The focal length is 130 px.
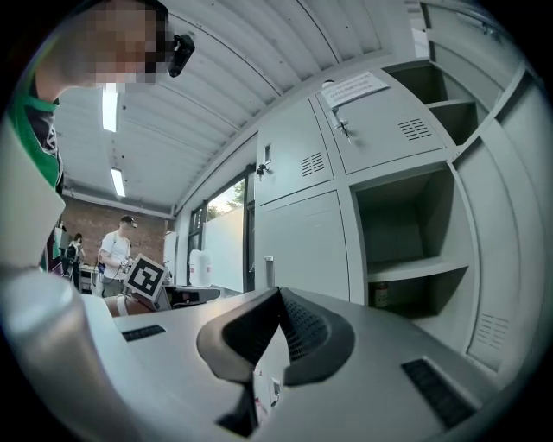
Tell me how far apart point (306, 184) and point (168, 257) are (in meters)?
4.010

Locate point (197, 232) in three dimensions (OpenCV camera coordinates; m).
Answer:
(-2.053, 0.217, 2.948)

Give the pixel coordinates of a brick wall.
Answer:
(81, 219)

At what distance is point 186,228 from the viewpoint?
327.0cm

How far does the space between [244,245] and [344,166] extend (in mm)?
1473

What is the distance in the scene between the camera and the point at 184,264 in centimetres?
300.7

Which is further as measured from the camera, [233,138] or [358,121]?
[233,138]

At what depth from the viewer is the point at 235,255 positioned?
72.14 inches

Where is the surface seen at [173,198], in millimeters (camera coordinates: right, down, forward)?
(-3167, -747, 3225)

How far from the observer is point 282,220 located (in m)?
0.387

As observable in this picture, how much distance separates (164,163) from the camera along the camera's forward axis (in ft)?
6.182

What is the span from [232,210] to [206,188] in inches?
39.12

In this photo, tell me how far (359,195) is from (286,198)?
0.215 m

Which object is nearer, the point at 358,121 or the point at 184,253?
the point at 358,121

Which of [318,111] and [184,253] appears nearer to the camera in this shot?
[318,111]

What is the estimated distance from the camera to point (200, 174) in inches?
91.89

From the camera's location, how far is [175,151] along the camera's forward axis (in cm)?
170.2

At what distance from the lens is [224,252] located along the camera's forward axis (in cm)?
205.5
